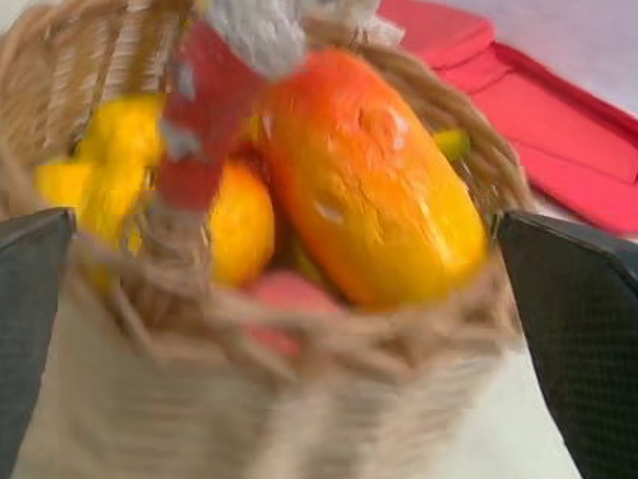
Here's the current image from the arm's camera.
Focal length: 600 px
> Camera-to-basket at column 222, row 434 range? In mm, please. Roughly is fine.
145 millimetres.
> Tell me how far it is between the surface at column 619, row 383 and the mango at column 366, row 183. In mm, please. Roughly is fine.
111 millimetres.
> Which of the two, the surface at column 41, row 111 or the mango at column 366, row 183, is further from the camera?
The surface at column 41, row 111.
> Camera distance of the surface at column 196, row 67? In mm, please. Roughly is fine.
93 millimetres.
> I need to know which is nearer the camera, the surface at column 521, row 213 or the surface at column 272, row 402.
The surface at column 521, row 213.
